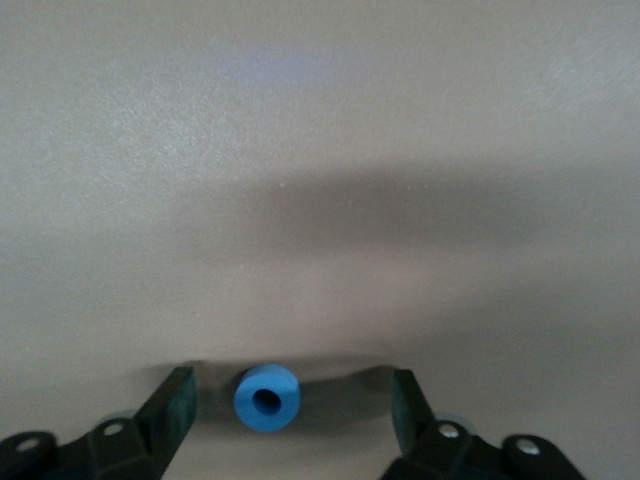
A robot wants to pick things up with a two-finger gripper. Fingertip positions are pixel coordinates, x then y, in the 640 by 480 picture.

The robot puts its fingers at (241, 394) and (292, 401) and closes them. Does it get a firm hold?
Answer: No

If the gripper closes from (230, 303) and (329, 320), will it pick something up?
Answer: No

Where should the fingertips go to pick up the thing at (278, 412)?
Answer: [[209, 378], [325, 406]]

